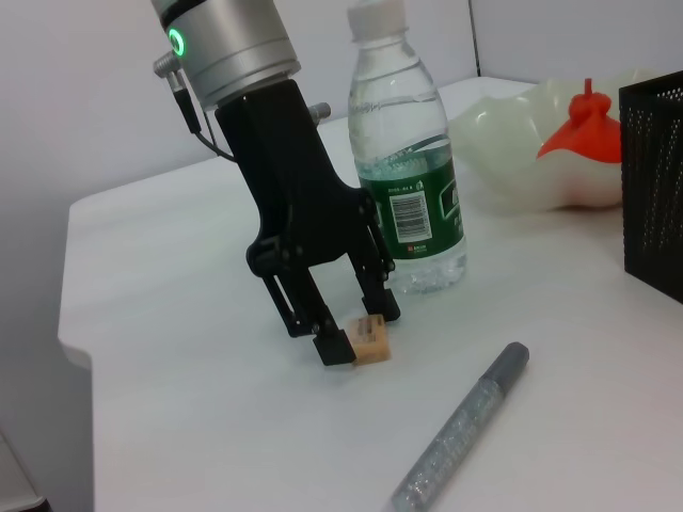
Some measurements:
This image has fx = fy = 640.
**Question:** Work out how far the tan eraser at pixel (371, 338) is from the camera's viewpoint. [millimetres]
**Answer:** 359 millimetres.

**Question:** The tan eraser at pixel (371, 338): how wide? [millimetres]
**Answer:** 21 millimetres.

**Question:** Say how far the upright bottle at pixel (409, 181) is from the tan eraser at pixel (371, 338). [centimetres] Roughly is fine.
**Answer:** 9 centimetres.

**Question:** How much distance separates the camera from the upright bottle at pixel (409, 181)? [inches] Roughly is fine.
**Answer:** 15 inches.

